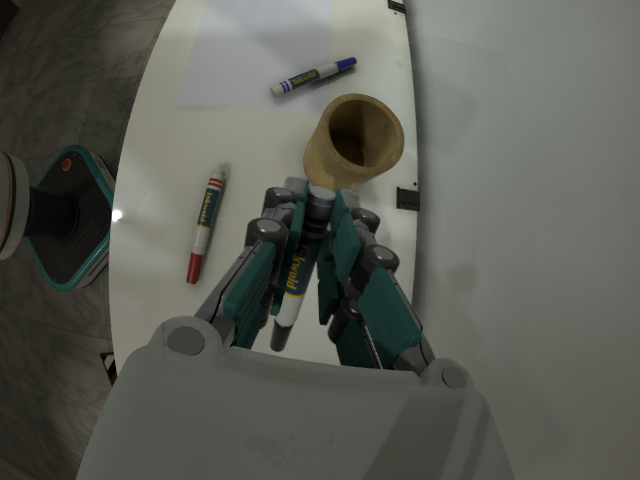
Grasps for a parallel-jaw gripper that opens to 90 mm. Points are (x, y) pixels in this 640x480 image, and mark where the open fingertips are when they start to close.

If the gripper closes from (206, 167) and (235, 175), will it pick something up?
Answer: No

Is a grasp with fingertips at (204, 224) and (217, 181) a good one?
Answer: No

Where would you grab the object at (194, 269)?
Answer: [[190, 222], [219, 229]]

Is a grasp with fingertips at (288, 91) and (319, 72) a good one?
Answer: No

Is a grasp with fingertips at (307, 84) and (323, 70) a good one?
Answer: No

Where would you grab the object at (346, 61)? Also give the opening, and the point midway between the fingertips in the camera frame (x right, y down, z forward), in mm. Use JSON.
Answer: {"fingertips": [[308, 67], [322, 86]], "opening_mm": 37, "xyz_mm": [-6, -231, 341]}

